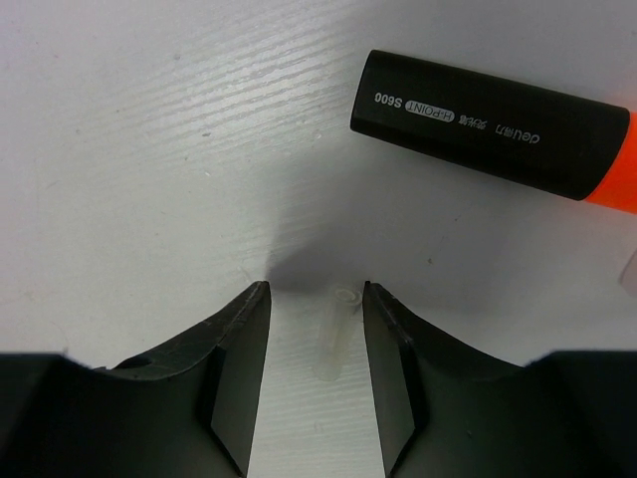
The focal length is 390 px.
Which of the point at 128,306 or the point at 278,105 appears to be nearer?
the point at 278,105

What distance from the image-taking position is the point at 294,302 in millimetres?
157

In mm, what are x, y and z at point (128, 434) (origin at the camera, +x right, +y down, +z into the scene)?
(-24, 25, 50)

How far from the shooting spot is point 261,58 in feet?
0.406

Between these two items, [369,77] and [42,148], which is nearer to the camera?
[369,77]

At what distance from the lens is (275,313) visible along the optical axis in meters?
0.160

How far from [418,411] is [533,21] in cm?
10.9

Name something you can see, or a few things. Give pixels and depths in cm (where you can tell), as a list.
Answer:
- orange-black highlighter (498, 124): 10.9 cm
- small clear cap (334, 335)

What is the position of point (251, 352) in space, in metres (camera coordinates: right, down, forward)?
(-0.019, 0.034, 0.115)

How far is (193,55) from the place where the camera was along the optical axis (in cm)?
12.6

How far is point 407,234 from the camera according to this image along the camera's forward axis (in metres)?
0.139

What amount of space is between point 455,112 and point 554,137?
0.028m

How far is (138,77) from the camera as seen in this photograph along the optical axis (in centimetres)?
13.1

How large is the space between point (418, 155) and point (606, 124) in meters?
0.051

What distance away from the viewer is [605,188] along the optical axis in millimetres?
110

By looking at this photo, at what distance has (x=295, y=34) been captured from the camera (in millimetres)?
120

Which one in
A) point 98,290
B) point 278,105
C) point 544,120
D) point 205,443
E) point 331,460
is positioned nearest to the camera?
point 205,443

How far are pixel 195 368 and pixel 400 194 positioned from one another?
0.091 m
